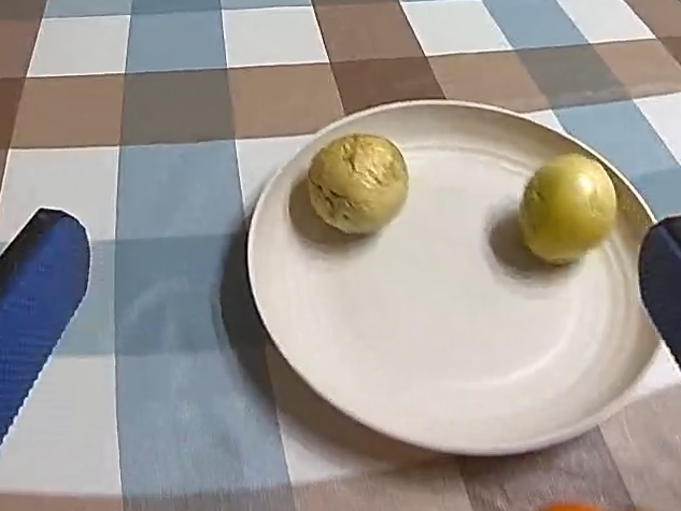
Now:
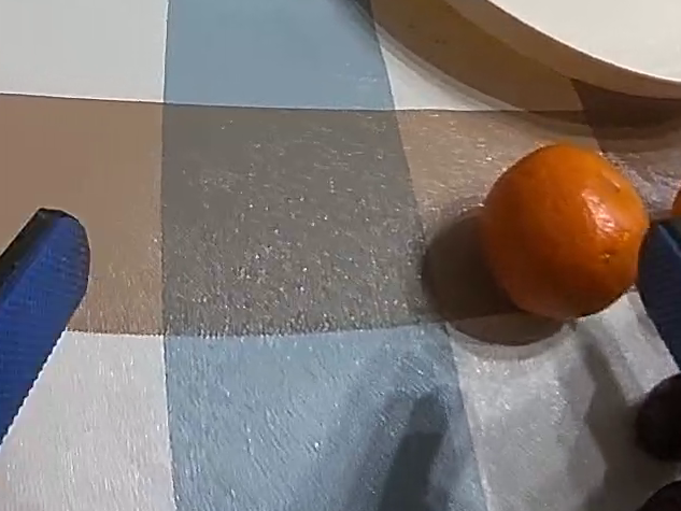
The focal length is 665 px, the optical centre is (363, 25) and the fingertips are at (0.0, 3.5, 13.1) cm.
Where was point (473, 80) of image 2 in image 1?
[361, 444]
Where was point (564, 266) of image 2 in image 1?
out of view
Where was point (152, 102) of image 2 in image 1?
[112, 500]
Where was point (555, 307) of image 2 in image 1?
out of view
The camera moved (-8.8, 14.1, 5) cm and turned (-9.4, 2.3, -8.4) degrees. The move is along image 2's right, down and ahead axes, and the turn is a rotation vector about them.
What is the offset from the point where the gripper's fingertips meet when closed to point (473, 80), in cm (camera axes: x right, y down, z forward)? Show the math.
Same point in image 1: (361, 444)
Lens distortion: too large to triangulate
Depth ≈ 27.4 cm
Right of the camera = (x - centre x) * depth / focal length = (473 - 363) * 27.4 / 665 = 4.5 cm
Down from the camera = (y - centre y) * depth / focal length = (80 - 25) * 27.4 / 665 = 2.3 cm
Offset = (right, down, depth) - fingertips = (4.5, 2.3, 27.4) - (0.0, 3.5, 13.1) = (4.5, -1.2, 14.3) cm
If I closed now, would that point be between the fingertips? no
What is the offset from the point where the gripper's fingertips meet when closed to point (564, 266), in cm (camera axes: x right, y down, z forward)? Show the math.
Same point in image 1: out of view, so can't triangulate
Depth ≈ 17.7 cm
Right of the camera ≈ 5.8 cm
Down from the camera ≈ 7.0 cm
Offset = (right, down, depth) - fingertips = (5.8, 7.0, 17.7) - (0.0, 3.5, 13.1) = (5.8, 3.5, 4.6) cm
If I closed now, would that point be between the fingertips? no
